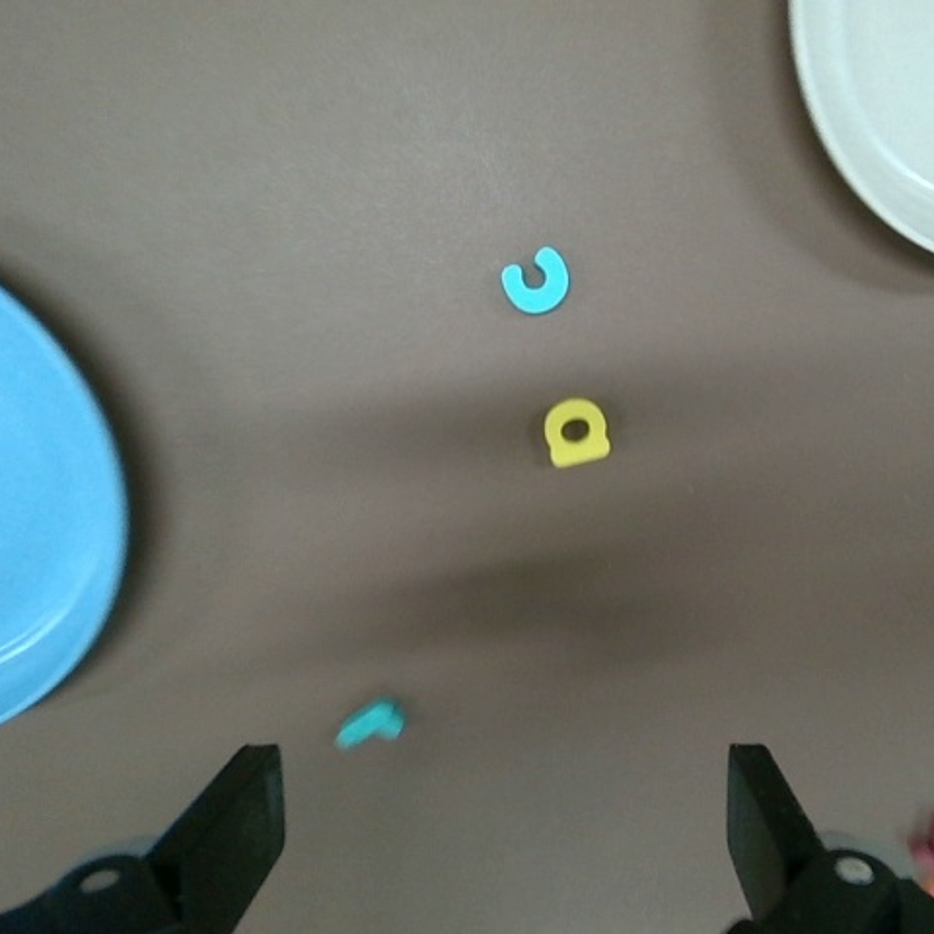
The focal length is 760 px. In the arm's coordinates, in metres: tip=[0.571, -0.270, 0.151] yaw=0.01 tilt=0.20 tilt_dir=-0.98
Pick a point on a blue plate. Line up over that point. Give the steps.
Blue plate: pixel (28, 514)
Going straight down, the gripper lands at: (487, 533)
Gap right in the image ≈ -0.170 m
Gap up in the image ≈ 0.021 m
Image right, in the arm's axes = (cos(yaw), sin(yaw)) = (cos(0.01), sin(0.01)) = (1.000, 0.010)
Image up, in the arm's axes = (-sin(yaw), cos(yaw)) = (-0.010, 1.000)
Move = gap right · image right + gap up · image up = -0.170 · (1.000, 0.010) + 0.021 · (-0.010, 1.000) = (-0.170, 0.019) m
New position = tip + move = (0.571, -0.270) + (-0.170, 0.019) = (0.401, -0.251) m
Distance to move = √((-0.170)² + 0.019²) = 0.171 m
Lined up to begin with (within 0.02 m)? 0.171 ≥ 0.02, so no
